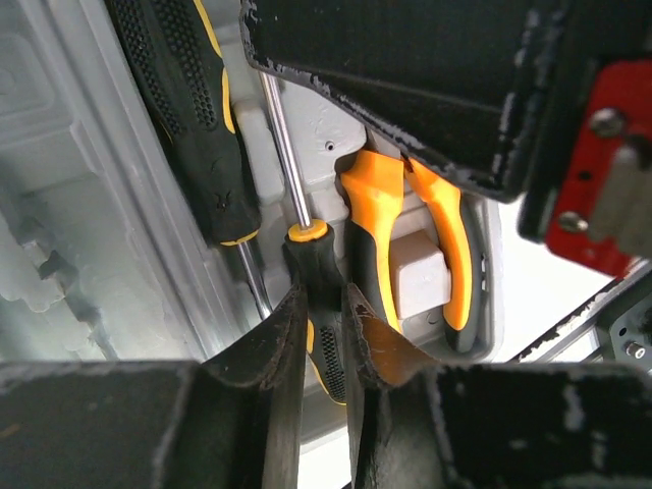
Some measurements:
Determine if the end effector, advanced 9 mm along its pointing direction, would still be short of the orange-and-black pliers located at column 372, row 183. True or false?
true
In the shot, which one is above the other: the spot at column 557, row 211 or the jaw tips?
the spot at column 557, row 211
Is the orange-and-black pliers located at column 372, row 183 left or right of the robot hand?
right
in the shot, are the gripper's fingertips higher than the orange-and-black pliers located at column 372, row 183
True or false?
false
